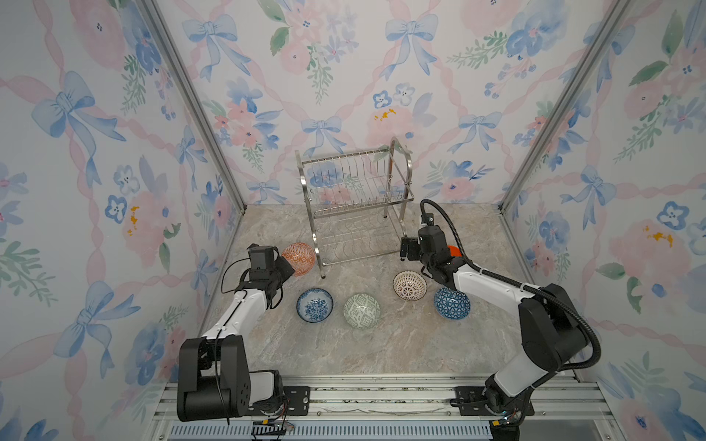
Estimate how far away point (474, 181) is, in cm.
115.3
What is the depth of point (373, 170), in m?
1.132
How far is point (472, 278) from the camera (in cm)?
60.4
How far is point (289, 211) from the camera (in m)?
1.211
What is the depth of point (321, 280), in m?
0.993
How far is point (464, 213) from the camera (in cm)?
120.6
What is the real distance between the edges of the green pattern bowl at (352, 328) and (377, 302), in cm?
11.5
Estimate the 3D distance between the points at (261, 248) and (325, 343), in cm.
36.9
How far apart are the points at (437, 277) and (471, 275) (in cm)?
9.4
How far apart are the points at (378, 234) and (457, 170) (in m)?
0.415
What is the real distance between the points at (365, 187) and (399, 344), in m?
0.611
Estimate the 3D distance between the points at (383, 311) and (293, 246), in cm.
37.4
